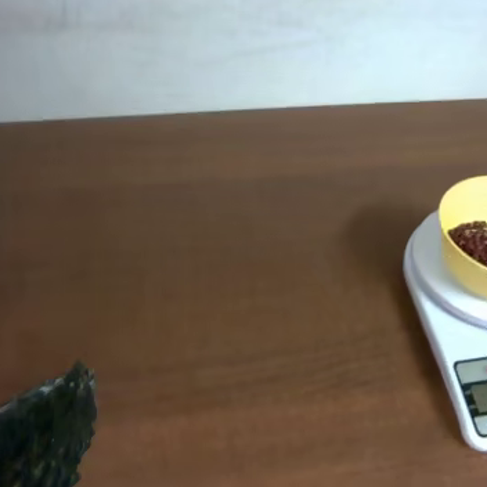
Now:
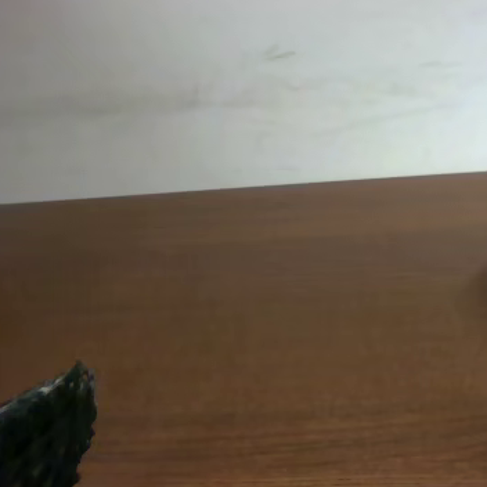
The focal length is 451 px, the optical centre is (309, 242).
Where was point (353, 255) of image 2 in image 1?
[240, 201]
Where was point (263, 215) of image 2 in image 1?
[152, 152]
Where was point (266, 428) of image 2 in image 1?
[165, 378]
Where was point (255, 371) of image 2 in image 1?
[152, 326]
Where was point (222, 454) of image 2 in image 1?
[129, 404]
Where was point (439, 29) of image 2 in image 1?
out of view
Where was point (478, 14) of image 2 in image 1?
out of view
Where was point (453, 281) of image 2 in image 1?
[326, 229]
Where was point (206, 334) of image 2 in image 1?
[104, 291]
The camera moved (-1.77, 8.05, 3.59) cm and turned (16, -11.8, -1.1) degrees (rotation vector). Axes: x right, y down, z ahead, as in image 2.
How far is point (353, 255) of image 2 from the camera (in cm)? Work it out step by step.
In image 1: (240, 201)
Lens distortion: small
Without the rotation = (240, 201) rotated by (-16, 11.8, 1.1) degrees = (333, 328)
Parallax in y = 328 - 255 = 73 px
Pixels from centre = 328 - 242 = 86 px
Depth = (focal length * move down - pixels from centre * move ahead) / parallax = (451 * 8.05 - 86 * 3.59) / 73 = (3630.55 - 308.74) / 73 = 3321.81 / 73 = 45.5 cm
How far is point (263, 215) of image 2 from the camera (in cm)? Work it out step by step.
In image 1: (152, 152)
Lens distortion: small
Without the rotation = (152, 152) rotated by (-16, 11.8, 1.1) degrees = (253, 279)
Parallax in y = 279 - 215 = 64 px
Pixels from centre = 279 - 242 = 37 px
Depth = (focal length * move down - pixels from centre * move ahead) / parallax = (451 * 8.05 - 37 * 3.59) / 64 = (3630.55 - 132.83) / 64 = 3497.72 / 64 = 54.7 cm
